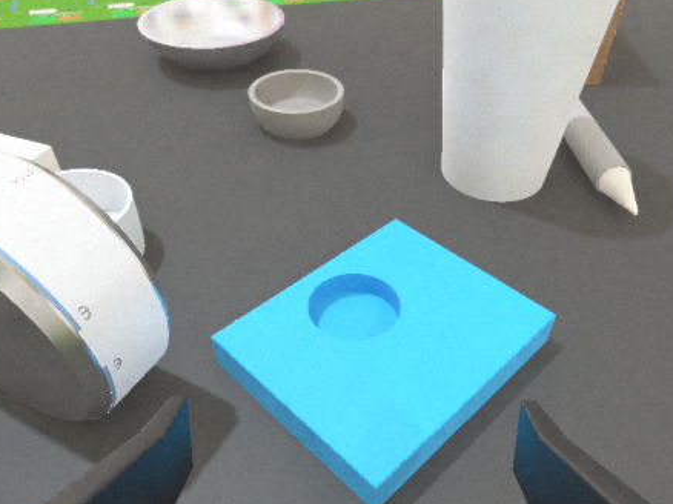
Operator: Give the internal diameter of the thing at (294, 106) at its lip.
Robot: 4.7 centimetres.
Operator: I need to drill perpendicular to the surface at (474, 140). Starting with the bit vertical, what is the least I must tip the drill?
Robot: 84 deg.
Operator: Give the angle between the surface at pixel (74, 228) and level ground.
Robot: 39 deg.
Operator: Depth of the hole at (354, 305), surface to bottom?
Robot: 1.0 centimetres.
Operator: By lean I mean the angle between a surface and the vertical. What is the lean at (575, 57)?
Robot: 6 deg.
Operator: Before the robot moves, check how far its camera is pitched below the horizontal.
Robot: 41 deg.
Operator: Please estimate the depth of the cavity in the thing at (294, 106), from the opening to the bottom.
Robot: 1.5 centimetres.
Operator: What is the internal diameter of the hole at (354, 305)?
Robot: 3.5 centimetres.
